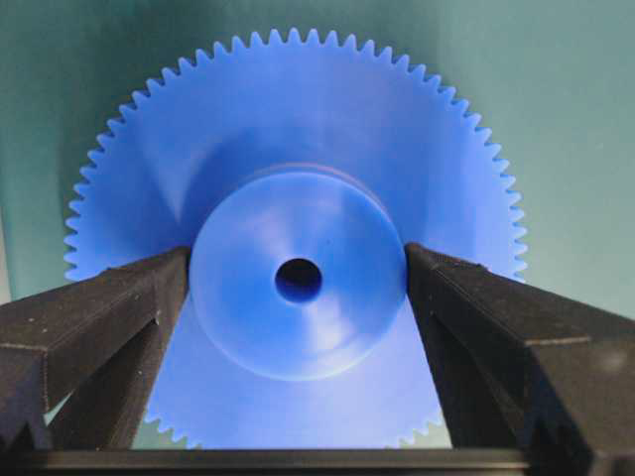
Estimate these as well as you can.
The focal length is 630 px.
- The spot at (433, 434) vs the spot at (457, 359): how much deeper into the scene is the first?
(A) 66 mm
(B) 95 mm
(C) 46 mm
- A
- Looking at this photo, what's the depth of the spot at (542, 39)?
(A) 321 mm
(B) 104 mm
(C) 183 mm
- C
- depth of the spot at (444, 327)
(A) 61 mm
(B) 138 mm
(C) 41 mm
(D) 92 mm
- B
